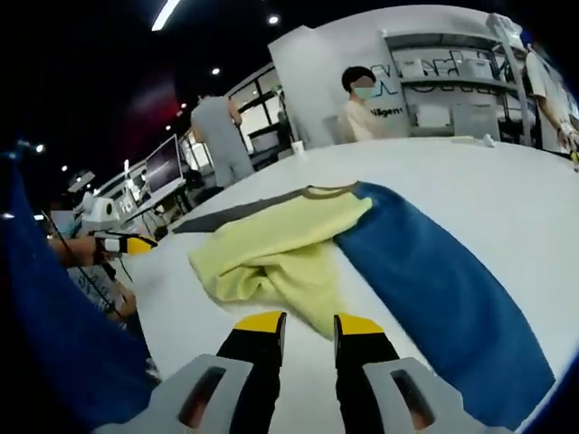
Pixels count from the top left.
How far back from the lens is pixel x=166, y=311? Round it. 8 inches
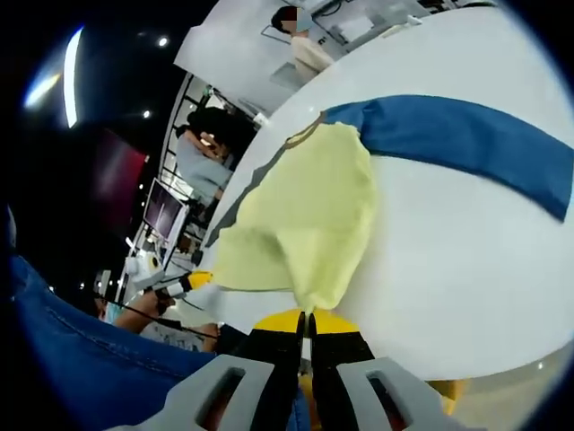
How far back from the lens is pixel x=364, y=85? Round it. 13 inches
